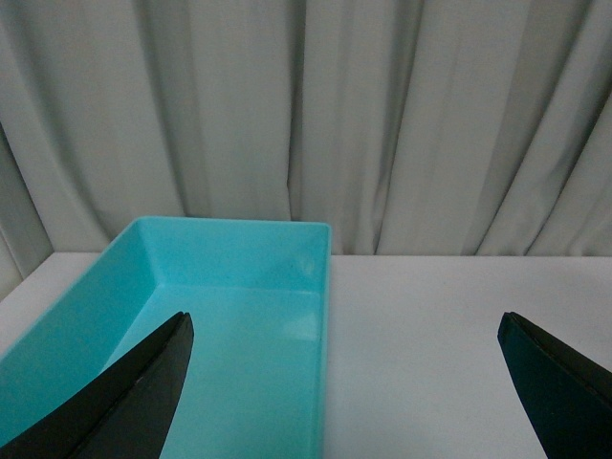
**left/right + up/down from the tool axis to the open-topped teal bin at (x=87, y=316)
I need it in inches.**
Adjust 8.8 in to the left and 7.3 in down.

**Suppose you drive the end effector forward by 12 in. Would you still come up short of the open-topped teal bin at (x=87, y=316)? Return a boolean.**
False

